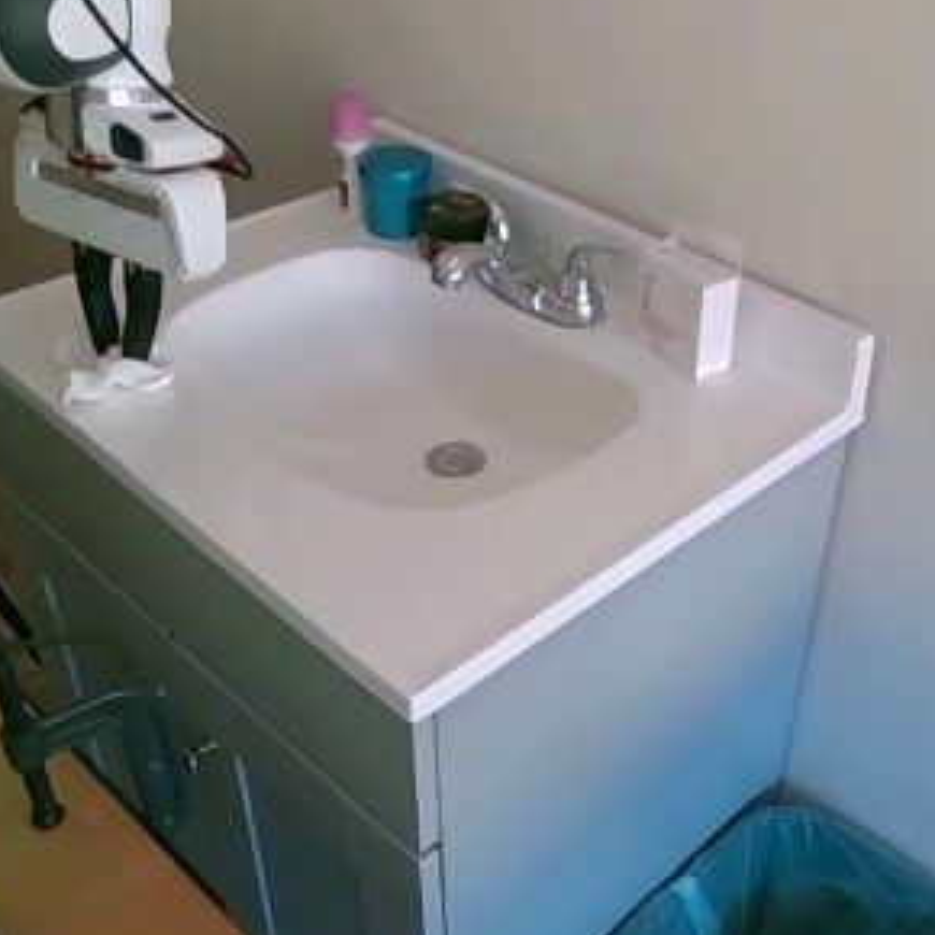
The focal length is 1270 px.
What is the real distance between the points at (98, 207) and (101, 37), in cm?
15.2
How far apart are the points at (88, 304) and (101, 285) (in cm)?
1.8
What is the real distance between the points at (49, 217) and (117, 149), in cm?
12.9
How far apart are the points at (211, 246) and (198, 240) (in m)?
0.013
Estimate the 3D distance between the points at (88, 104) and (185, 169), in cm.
7.5
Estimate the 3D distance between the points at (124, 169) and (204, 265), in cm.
8.4
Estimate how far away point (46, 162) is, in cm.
95.4
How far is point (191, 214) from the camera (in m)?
0.891
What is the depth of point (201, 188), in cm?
89.6
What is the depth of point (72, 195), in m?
0.945
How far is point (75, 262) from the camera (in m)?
0.980
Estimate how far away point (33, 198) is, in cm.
97.2
